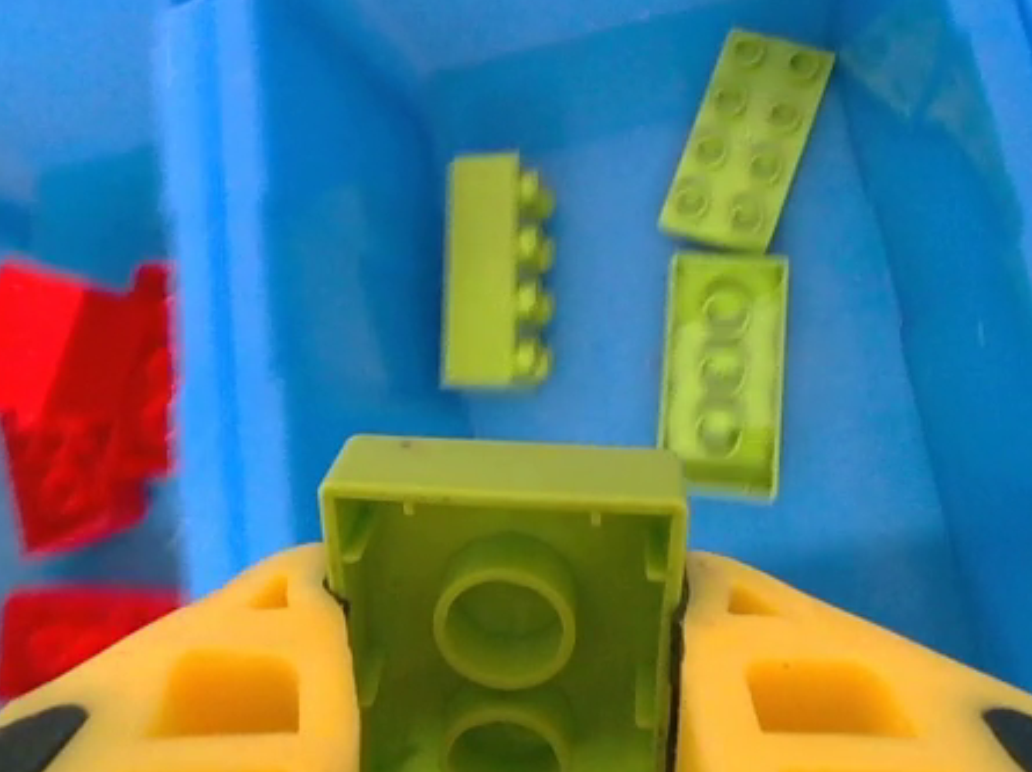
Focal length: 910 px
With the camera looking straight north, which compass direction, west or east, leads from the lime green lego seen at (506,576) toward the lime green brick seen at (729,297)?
East
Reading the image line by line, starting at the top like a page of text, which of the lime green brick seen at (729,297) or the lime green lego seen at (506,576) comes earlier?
The lime green brick
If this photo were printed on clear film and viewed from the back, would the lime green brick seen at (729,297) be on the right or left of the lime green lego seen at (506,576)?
Left
